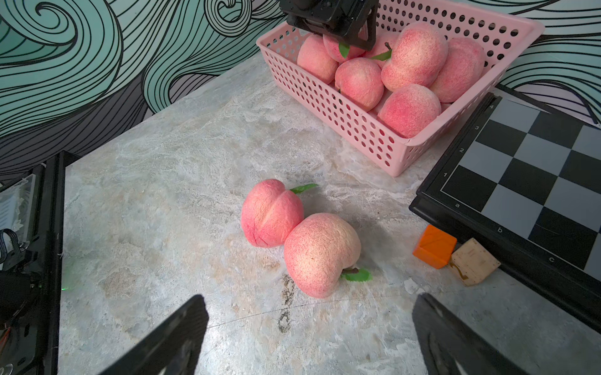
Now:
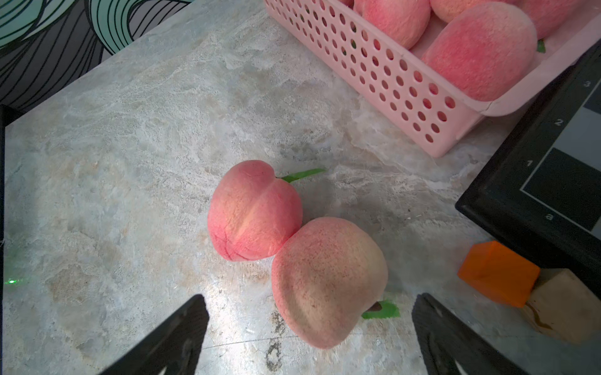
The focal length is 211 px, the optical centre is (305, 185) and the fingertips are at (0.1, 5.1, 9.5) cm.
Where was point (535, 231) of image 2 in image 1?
[451, 215]
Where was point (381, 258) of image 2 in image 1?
[355, 235]
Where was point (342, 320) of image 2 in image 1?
[330, 266]
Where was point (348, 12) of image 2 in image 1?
[329, 89]
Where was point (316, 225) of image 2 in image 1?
[313, 216]
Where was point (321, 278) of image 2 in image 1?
[317, 242]
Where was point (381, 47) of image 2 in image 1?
[350, 109]
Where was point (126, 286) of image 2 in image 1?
[167, 280]
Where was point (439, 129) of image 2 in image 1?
[390, 156]
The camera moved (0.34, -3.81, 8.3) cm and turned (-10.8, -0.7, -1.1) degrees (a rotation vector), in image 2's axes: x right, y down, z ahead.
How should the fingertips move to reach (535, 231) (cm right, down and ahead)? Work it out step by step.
In image 1: (451, 215)
Lens distortion: small
Corrected for the turn = (451, 215) rotated by (10.8, 0.7, 1.1) degrees = (453, 178)
Parallax in x = 453 - 535 = -82 px
Pixels from centre = 453 - 305 = 148 px
Depth = (focal length * move right - pixels from centre * move ahead) / parallax = (211 * 0.34 - 148 * 8.3) / (-82) = (71.74 - 1228.4) / (-82) = -1156.66 / (-82) = 14.1 cm
Right of the camera ~ 15.4 cm
Down from the camera ~ 2.9 cm
From the fingertips = (right, down, depth) - fingertips = (15.4, 2.9, 14.1) - (0.1, 5.1, 9.5) = (15.3, -2.2, 4.6) cm
Between the fingers? no
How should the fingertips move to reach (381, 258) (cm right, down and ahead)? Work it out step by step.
In image 1: (355, 235)
Lens distortion: small
Corrected for the turn = (355, 235) rotated by (10.8, 0.7, 1.1) degrees = (356, 195)
Parallax in y = 195 - 258 = -63 px
Pixels from centre = 195 - 185 = 10 px
Depth = (focal length * move down - pixels from centre * move ahead) / parallax = (211 * (-3.81) - 10 * 8.3) / (-63) = (-803.91 - 83) / (-63) = -886.91 / (-63) = 14.1 cm
Right of the camera ~ 5.0 cm
Down from the camera ~ 4.6 cm
From the fingertips = (right, down, depth) - fingertips = (5.0, 4.6, 14.1) - (0.1, 5.1, 9.5) = (4.9, -0.5, 4.6) cm
Between the fingers? no
